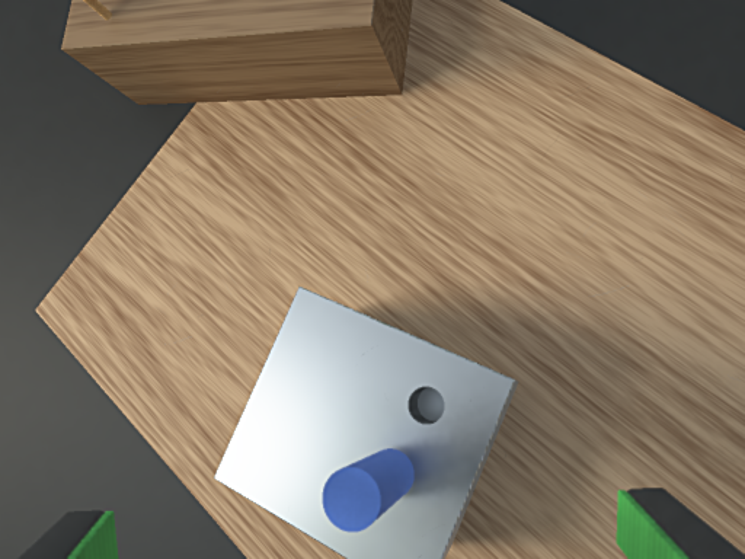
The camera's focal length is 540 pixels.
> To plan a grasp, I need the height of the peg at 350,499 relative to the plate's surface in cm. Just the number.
4.5
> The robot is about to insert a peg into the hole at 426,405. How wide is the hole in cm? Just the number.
1.3
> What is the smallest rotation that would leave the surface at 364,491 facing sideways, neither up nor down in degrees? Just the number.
90
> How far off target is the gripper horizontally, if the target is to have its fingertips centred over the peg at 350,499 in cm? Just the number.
1.3
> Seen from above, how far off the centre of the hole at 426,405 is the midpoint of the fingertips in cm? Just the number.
2.3
